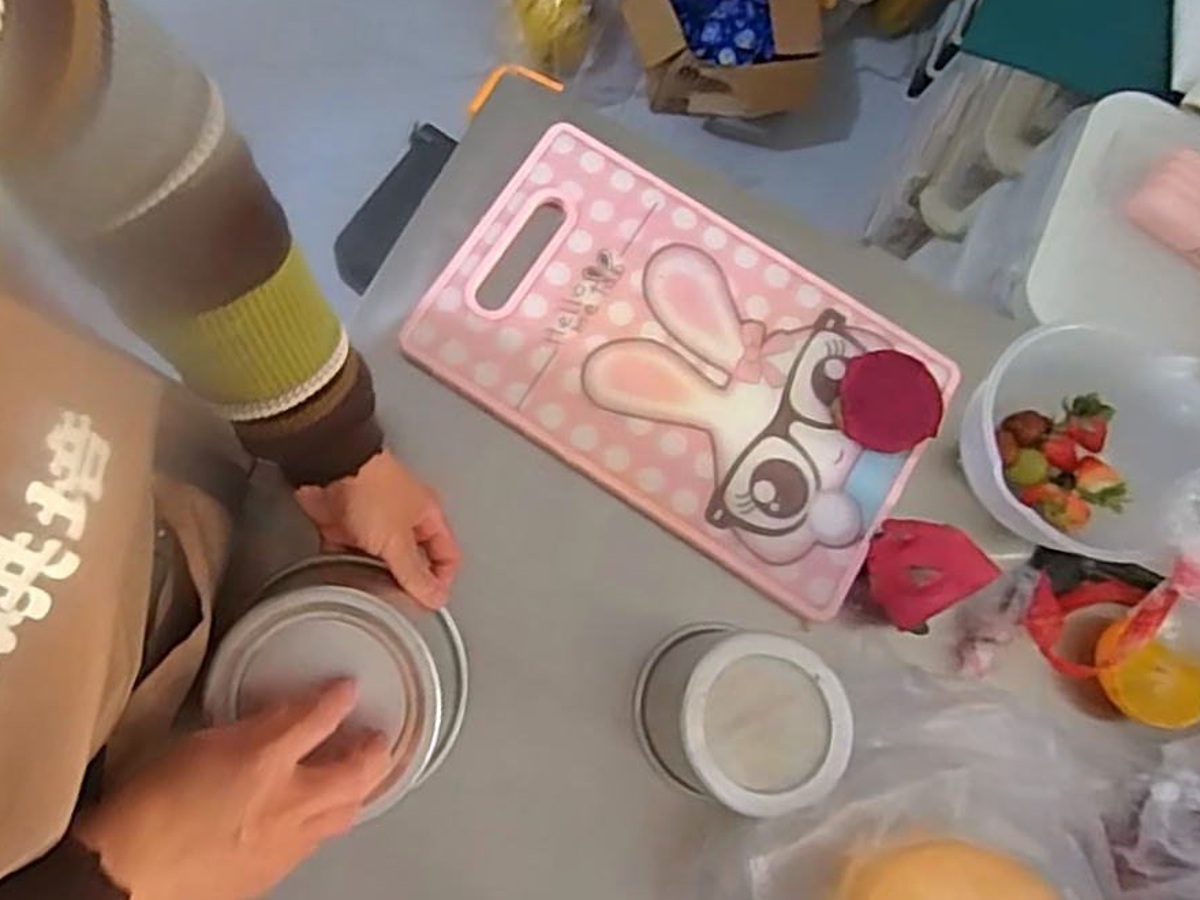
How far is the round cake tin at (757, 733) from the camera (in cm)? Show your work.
Edge pixels: (633, 719), (854, 719)
True span ≈ 13.9 cm
Span in pixels = 854 − 633 = 221 px
Focal length ≈ 900 px
Distance from the camera = focal length × true span / span in pixels = 900 × 13.9 / 221 = 56.6 cm
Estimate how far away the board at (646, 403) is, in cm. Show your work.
Edge pixels: (476, 226), (897, 503)
True span ≈ 36.6 cm
Span in pixels = √((897 − 476)² + (503 − 226)²) = 504 px
Distance from the camera = focal length × true span / span in pixels = 900 × 36.6 / 504 = 65.4 cm
